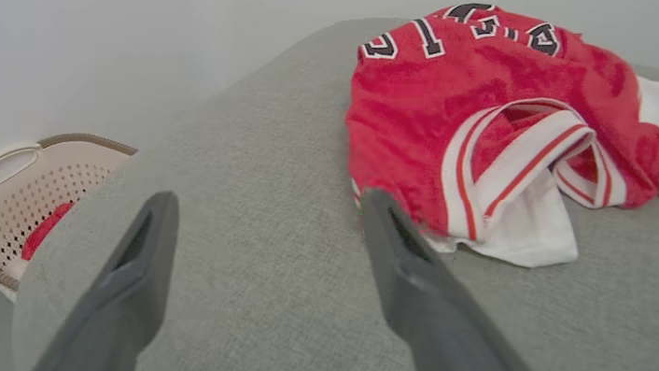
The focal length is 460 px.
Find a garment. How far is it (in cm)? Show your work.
Position in the image: (500, 118)
Edge pixels: (358, 65), (636, 206)
Apparent span = sqrt((636 - 358)^2 + (206 - 65)^2) = 312 px
Physical span: about 18.0 cm
Depth = focal length * physical span / apparent span = 460 * 18.0 / 312 = 26.5 cm
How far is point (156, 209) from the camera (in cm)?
9.4
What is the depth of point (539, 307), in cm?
21.5
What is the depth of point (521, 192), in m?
0.235
